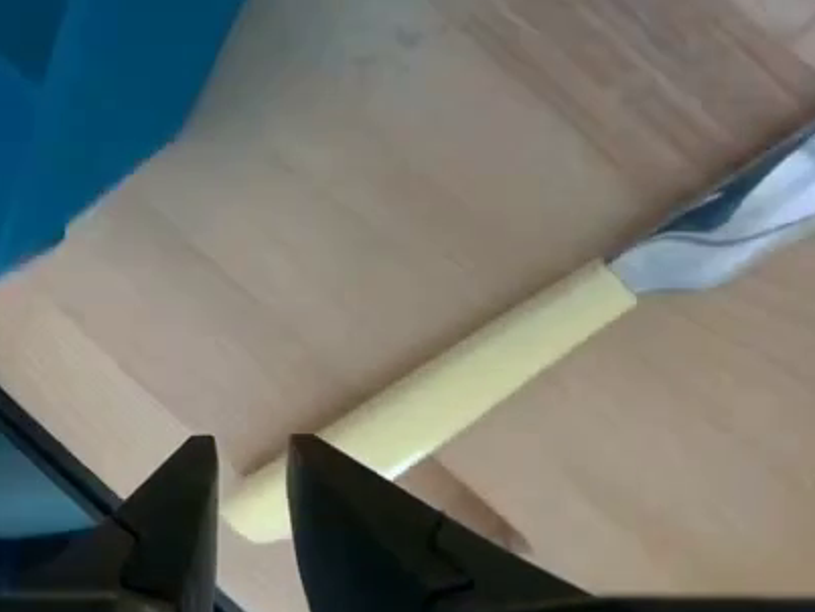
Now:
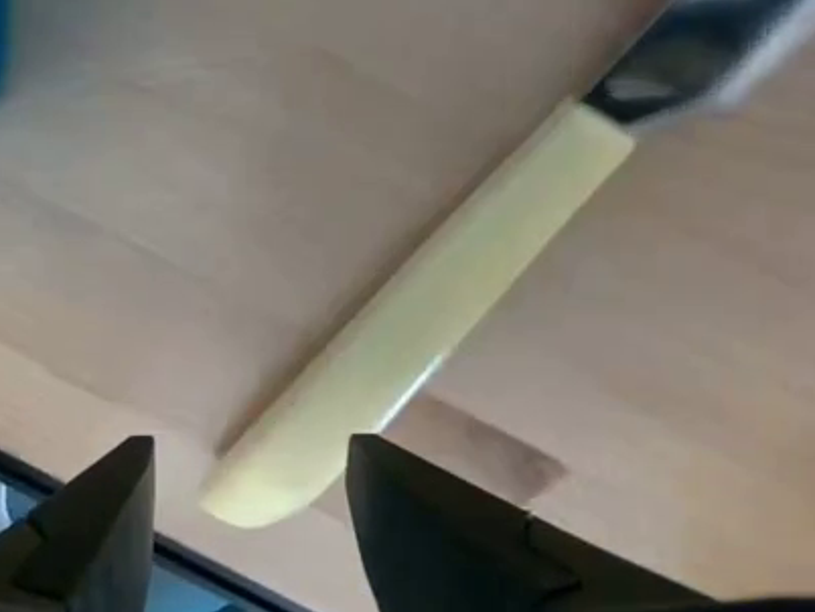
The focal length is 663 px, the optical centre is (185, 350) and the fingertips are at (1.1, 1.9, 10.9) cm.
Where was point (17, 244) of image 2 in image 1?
[144, 263]
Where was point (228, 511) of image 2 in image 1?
[242, 522]
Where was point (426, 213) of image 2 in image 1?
[476, 314]
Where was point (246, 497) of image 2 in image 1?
[262, 512]
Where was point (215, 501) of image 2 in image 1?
[232, 512]
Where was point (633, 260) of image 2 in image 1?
[617, 389]
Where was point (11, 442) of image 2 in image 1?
[56, 424]
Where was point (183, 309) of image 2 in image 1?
[257, 344]
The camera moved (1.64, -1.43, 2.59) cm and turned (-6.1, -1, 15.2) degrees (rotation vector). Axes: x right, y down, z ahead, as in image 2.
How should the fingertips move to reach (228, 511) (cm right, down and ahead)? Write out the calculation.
Same point in image 1: (242, 522)
Lens distortion: small
Corrected for the turn = (242, 522) rotated by (6.1, 1, -15.2) degrees = (285, 428)
Disparity in y = 428 - 511 = -83 px
Pixels from centre = 428 - 350 = 78 px
Depth = (focal length * move down - pixels from centre * move ahead) / disparity = (663 * (-1.43) - 78 * 2.59) / (-83) = (-948.09 - 202.02) / (-83) = -1150.11 / (-83) = 13.9 cm
Right of the camera = (x - centre x) * depth / focal length = (228 - 185) * 13.9 / 663 = 0.9 cm
Down from the camera = (y - centre y) * depth / focal length = (511 - 350) * 13.9 / 663 = 3.4 cm
Offset = (right, down, depth) - fingertips = (0.9, 3.4, 13.9) - (1.1, 1.9, 10.9) = (-0.2, 1.5, 3.0) cm
If I closed now, would that point be between the fingertips? no
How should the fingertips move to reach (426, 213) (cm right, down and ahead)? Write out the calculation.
Same point in image 1: (476, 314)
Lens distortion: small
Corrected for the turn = (476, 314) rotated by (6.1, 1, -15.2) degrees = (465, 164)
Disparity in y = 164 - 213 = -49 px
Pixels from centre = 164 - 350 = -186 px
Depth = (focal length * move down - pixels from centre * move ahead) / disparity = (663 * (-1.43) - (-186) * 2.59) / (-49) = (-948.09 - (-481.74)) / (-49) = -466.35 / (-49) = 9.5 cm
Right of the camera = (x - centre x) * depth / focal length = (426 - 185) * 9.5 / 663 = 3.5 cm
Down from the camera = (y - centre y) * depth / focal length = (213 - 350) * 9.5 / 663 = -2.0 cm
Offset = (right, down, depth) - fingertips = (3.5, -2.0, 9.5) - (1.1, 1.9, 10.9) = (2.4, -3.9, -1.4) cm
If I closed now, would that point be between the fingertips? no
